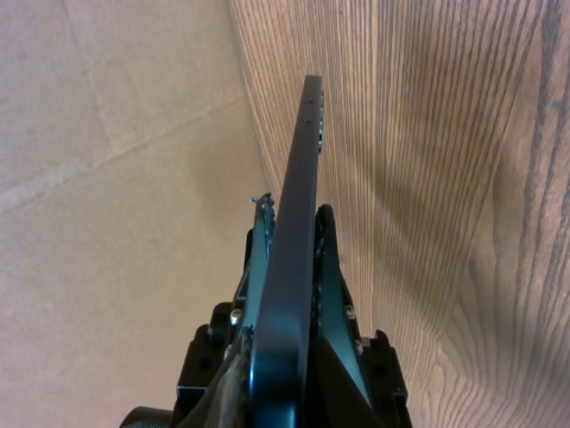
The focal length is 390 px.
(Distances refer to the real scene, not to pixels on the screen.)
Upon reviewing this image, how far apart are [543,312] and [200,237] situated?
339mm

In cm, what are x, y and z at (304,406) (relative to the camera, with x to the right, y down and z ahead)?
(0.4, 3.5, 7.0)

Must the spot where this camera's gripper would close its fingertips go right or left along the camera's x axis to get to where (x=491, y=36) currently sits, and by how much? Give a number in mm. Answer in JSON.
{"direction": "right", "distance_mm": 106}

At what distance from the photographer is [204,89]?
368mm

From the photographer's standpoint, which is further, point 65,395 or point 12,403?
point 65,395

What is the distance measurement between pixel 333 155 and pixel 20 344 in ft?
1.097

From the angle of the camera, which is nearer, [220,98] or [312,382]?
[312,382]

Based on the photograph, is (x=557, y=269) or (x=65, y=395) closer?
(x=557, y=269)

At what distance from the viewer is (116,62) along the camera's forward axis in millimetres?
304

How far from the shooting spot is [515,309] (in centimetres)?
29.4

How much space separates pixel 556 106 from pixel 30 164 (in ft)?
1.145

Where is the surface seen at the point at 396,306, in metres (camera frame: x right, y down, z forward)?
(0.123, 0.102, 0.424)

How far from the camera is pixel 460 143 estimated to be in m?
0.247

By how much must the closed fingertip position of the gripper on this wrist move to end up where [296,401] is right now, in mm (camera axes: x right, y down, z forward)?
(0, -1, -27)

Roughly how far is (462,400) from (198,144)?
1.333 ft

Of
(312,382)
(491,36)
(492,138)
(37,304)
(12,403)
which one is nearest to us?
(312,382)

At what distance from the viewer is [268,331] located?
0.071m

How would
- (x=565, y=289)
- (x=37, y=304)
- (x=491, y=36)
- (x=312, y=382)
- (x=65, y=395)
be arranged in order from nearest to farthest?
(x=312, y=382) < (x=491, y=36) < (x=565, y=289) < (x=37, y=304) < (x=65, y=395)

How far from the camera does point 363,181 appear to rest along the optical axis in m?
0.342

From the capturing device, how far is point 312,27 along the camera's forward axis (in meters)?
0.284

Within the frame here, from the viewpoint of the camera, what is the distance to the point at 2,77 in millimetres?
261

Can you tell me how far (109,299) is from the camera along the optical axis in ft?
1.320

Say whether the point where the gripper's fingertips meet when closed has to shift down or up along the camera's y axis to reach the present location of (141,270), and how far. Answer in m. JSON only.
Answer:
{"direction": "down", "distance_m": 0.026}

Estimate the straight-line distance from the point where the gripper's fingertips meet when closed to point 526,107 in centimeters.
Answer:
19.2

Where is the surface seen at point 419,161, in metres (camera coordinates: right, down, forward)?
(0.099, -0.039, 0.281)

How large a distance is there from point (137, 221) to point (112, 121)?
4.06 inches
